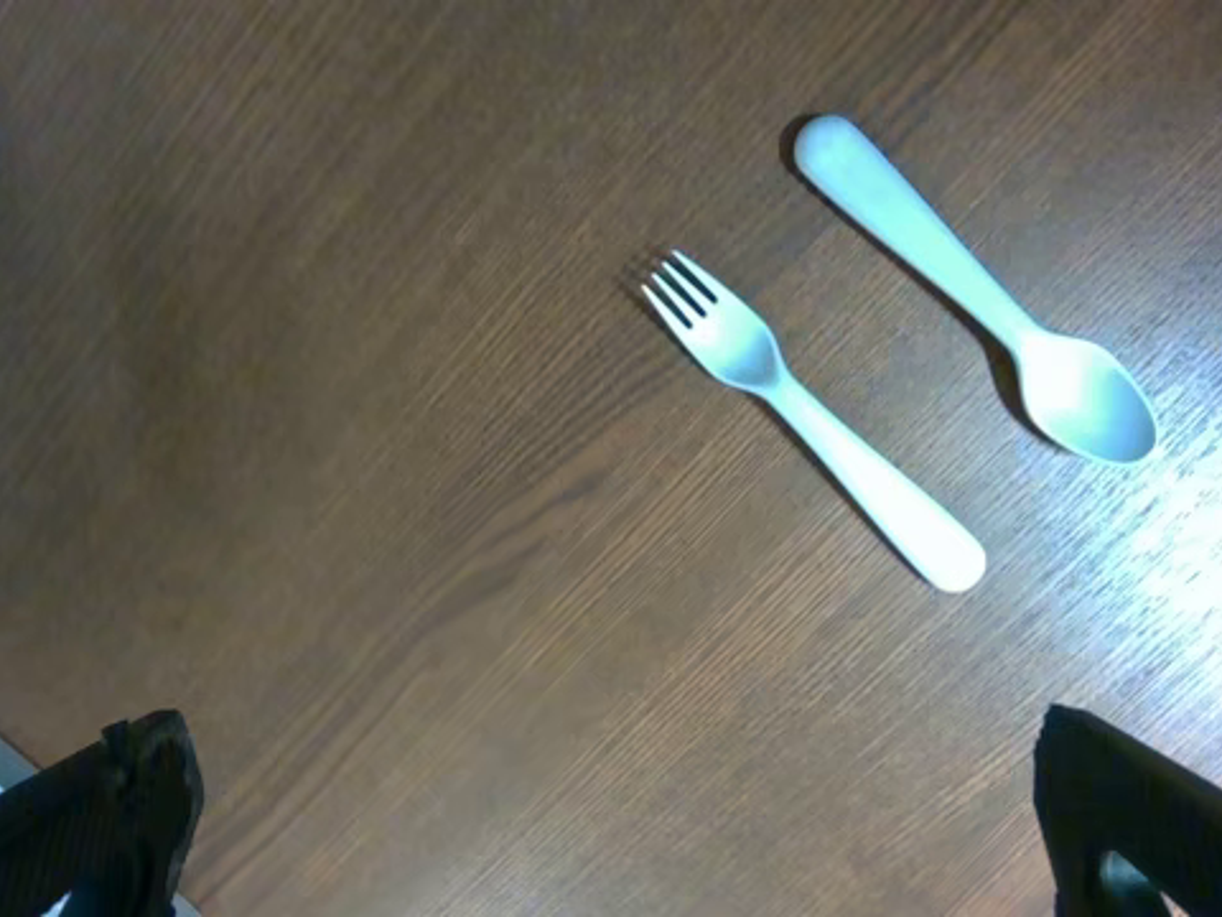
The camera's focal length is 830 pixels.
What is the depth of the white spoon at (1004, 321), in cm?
28.4
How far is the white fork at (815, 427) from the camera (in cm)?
29.8
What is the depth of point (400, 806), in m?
0.337
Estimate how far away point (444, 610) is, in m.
0.322
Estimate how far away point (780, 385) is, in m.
0.290
